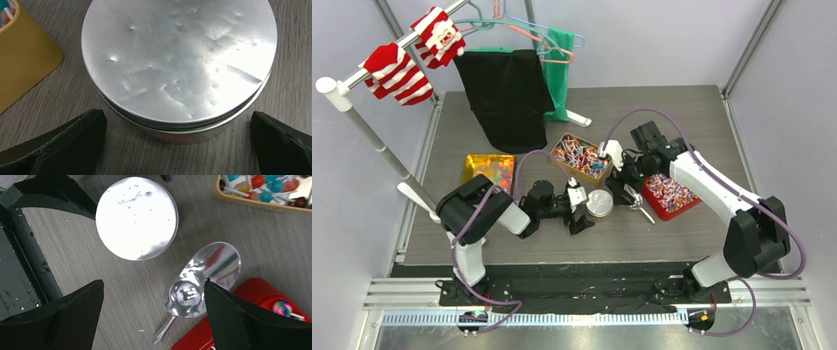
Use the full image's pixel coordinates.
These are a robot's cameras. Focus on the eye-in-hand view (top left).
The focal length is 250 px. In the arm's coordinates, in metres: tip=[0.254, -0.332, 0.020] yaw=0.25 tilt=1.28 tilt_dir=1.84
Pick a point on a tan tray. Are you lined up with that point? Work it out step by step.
Tan tray: at (16, 64)
Where the gripper would land if it went straight down: (177, 116)
Error right in the picture ≈ -0.093 m
Error up in the picture ≈ 0.027 m
Picture right, in the arm's axes = (cos(yaw), sin(yaw)) = (cos(0.25), sin(0.25)) = (0.969, 0.247)
Picture up, in the arm's axes = (-sin(yaw), cos(yaw)) = (-0.247, 0.969)
Move = error right × picture right + error up × picture up = -0.093 × (0.969, 0.247) + 0.027 × (-0.247, 0.969) = (-0.097, 0.003) m
Target = tip + move = (0.254, -0.332) + (-0.097, 0.003) = (0.157, -0.329) m
Length of the move = √((-0.097)² + 0.003²) = 0.097 m
Lined up (within 0.02 m)? 0.097 ≥ 0.02, so no
